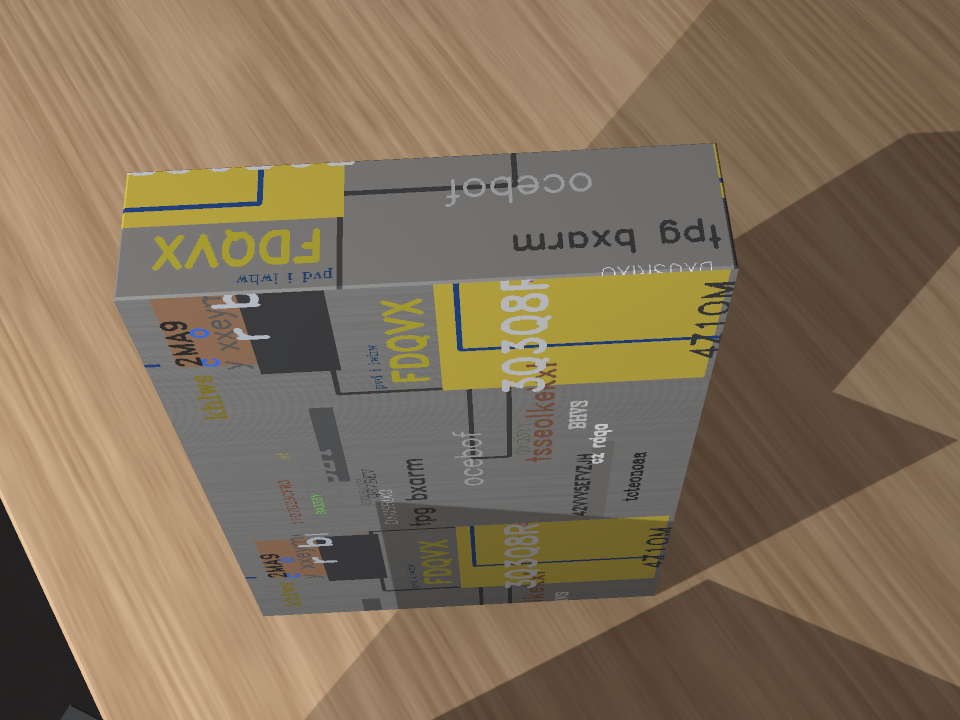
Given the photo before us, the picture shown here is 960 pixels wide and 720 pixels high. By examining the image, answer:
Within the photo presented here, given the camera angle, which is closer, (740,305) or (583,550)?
(583,550)

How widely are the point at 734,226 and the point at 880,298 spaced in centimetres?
9.3

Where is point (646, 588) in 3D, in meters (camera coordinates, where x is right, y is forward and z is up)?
(0.083, 0.661, -0.113)

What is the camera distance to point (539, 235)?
426mm

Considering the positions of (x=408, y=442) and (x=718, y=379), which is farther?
(x=718, y=379)

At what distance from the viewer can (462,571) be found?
630 millimetres

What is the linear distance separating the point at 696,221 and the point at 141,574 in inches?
15.14

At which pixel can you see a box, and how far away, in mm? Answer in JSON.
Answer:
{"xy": [435, 365], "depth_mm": 462}

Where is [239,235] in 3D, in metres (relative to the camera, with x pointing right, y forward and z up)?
(-0.077, 0.429, 0.040)

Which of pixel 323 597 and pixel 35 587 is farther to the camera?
pixel 35 587

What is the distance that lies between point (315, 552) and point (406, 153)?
0.306 meters

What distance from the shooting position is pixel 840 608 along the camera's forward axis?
666 mm

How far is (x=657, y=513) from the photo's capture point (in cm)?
58.1

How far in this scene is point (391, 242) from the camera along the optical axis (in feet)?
1.398

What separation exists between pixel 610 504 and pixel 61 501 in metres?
0.308

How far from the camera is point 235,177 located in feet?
1.446

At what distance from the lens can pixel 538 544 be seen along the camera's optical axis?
60.5 centimetres

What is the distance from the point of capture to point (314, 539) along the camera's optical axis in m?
0.588
